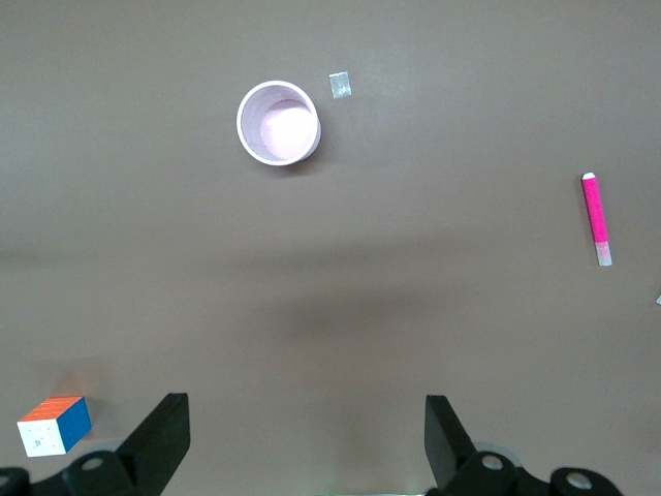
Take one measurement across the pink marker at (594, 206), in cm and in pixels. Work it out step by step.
Actual span: about 13.6 cm
Opposite edges: (587, 172), (606, 266)
Apparent span = sqrt((606 - 587)^2 + (266 - 172)^2) = 96 px
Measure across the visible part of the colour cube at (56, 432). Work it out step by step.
Actual span: about 8.8 cm
Opposite edges: (48, 399), (61, 453)
Apparent span = sqrt((61 - 48)^2 + (453 - 399)^2) = 56 px
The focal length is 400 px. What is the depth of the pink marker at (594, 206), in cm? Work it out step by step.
Distance = focal length * actual span / apparent span = 400 * 13.6 / 96 = 56.7 cm
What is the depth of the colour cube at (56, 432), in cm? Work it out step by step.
Distance = focal length * actual span / apparent span = 400 * 8.8 / 56 = 62.9 cm
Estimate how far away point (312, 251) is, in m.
0.57
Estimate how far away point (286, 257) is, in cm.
57.3
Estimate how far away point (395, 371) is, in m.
0.60
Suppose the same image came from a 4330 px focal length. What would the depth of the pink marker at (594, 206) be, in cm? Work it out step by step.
Distance = focal length * actual span / apparent span = 4330 * 13.6 / 96 = 613.4 cm
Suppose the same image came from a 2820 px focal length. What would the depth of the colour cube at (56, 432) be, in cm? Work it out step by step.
Distance = focal length * actual span / apparent span = 2820 * 8.8 / 56 = 443.1 cm
